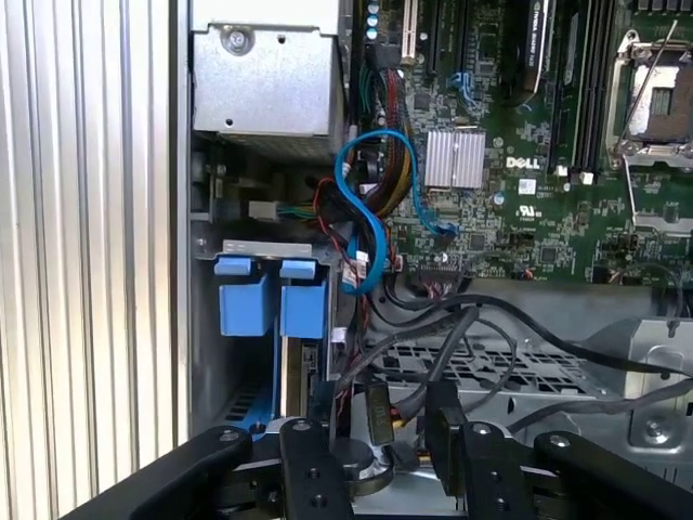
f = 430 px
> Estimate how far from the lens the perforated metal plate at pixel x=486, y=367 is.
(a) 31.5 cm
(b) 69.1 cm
a
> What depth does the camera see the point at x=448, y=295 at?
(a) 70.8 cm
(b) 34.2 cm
b
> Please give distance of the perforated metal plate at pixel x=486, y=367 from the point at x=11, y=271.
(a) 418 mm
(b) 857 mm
a
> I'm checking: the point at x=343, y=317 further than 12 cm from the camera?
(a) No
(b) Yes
b
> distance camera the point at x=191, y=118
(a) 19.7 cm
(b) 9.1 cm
a
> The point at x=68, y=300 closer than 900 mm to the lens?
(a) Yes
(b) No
a
